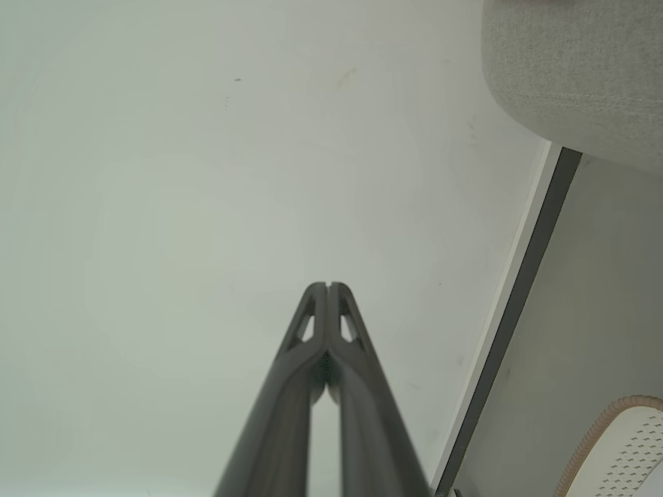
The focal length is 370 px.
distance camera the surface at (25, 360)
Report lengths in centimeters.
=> 74.5 cm
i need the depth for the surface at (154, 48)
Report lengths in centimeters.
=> 54.8 cm
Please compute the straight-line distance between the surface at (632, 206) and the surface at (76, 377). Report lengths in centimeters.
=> 109.3 cm
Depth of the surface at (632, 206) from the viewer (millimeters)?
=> 548 mm
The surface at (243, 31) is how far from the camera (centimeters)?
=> 54.6 cm
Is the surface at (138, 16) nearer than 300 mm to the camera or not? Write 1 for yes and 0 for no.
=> 0
